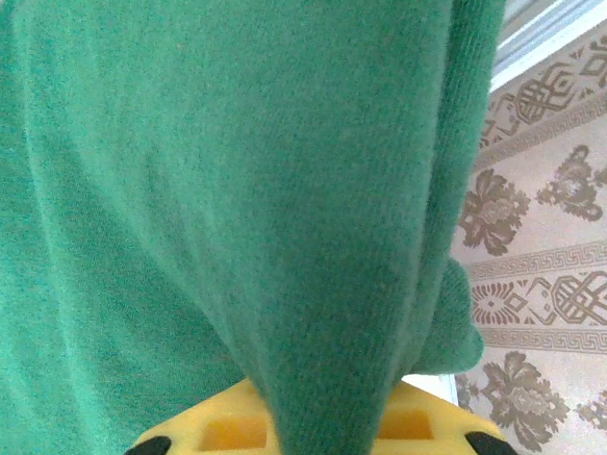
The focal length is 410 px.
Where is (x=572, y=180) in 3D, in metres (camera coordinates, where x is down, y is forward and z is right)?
(-0.030, 0.253, 0.171)

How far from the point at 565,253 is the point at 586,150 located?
0.07 metres

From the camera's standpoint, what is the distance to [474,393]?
33.0 cm

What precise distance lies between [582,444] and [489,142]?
8.52 inches

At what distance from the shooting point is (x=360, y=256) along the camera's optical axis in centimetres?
5.7

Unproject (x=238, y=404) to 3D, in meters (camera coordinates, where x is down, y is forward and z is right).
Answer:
(0.032, 0.073, -0.012)

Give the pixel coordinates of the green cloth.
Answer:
(235, 192)

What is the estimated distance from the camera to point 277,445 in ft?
0.20

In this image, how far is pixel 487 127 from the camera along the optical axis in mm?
317

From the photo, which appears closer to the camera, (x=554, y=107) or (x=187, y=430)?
(x=187, y=430)

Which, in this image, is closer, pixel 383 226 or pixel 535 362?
pixel 383 226

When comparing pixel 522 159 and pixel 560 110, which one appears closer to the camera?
pixel 560 110

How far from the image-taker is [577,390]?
0.25 m

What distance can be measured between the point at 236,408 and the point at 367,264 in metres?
0.04

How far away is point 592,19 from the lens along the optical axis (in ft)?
0.78

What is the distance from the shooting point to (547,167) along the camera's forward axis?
0.886 feet

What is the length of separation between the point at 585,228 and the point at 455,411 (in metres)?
0.23

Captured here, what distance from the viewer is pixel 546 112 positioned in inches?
10.63
